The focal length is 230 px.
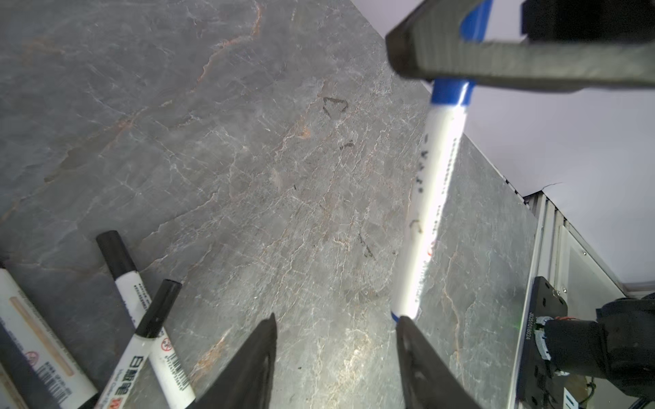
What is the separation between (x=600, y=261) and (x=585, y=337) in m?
0.36

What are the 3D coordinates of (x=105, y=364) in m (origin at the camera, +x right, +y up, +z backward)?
(-0.155, -0.104, -0.157)

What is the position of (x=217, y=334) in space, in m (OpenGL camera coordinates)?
(-0.094, -0.102, -0.188)

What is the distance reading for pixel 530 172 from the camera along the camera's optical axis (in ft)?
1.67

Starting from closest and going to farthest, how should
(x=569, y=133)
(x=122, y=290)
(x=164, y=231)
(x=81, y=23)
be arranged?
(x=122, y=290)
(x=164, y=231)
(x=81, y=23)
(x=569, y=133)

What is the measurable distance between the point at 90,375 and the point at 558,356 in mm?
499

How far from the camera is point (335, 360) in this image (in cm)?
21.8

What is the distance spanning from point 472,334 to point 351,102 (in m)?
0.34

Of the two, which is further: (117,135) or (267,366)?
(117,135)

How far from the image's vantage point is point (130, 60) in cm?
23.8

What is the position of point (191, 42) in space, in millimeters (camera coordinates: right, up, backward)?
(-168, 178, -276)

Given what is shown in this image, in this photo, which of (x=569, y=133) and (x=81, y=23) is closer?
(x=81, y=23)

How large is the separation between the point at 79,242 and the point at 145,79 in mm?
160

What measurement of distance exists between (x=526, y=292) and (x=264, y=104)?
18.93 inches

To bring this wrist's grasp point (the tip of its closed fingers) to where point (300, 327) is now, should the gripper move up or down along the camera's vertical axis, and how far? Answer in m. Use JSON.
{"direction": "down", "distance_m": 0.060}

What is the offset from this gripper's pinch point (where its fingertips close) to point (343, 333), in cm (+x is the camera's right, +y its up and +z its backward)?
(1.2, -7.3, -13.6)

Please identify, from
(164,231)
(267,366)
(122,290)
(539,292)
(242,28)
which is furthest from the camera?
(539,292)

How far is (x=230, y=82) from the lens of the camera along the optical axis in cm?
27.9

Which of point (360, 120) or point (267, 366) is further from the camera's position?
point (360, 120)

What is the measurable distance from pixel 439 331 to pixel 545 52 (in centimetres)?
28.9

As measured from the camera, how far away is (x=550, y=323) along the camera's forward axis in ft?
1.09

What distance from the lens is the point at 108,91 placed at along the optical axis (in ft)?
0.72

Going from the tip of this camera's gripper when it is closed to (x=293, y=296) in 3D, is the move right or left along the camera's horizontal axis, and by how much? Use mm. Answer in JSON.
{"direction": "left", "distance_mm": 37}

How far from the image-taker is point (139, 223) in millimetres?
193

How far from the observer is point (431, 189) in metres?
0.09

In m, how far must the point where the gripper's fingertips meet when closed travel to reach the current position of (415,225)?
0.06

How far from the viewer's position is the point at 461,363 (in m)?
0.27
